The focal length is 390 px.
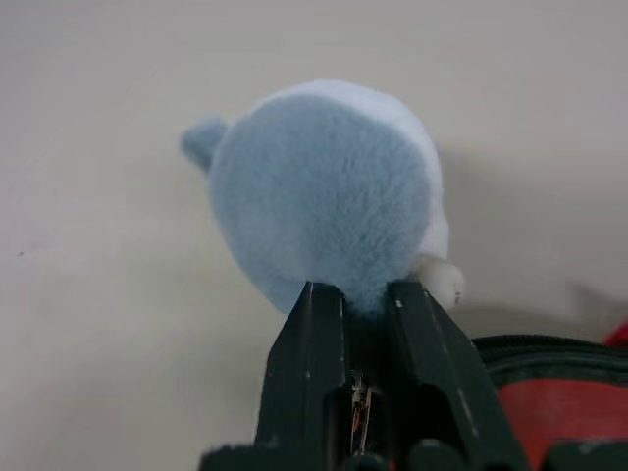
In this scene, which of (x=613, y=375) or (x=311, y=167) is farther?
(x=613, y=375)

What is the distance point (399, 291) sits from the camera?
7.7 cm

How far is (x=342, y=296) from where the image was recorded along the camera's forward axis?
0.078 meters

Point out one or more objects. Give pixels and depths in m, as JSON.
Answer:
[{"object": "grey plush toy", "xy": [329, 187], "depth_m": 0.080}]

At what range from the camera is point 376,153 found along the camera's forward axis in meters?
0.079

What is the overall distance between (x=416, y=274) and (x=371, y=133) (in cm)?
3.2

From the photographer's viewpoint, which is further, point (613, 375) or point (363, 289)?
point (613, 375)

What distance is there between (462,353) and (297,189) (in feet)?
0.146

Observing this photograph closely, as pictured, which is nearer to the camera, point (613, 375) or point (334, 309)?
point (334, 309)

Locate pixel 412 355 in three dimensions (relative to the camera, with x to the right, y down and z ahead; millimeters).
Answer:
(17, 20, 64)

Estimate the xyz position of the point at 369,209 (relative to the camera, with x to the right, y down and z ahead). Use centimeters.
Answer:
(1.2, -0.5, 7.8)

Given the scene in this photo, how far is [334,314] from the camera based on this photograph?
7.2 cm

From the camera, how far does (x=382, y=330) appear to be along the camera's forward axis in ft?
0.261

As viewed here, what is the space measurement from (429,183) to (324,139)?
0.078 feet

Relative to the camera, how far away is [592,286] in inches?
5.60

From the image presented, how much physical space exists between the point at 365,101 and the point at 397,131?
1.1 cm

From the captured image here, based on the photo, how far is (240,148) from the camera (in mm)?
89

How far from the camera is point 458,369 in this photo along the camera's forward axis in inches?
2.49
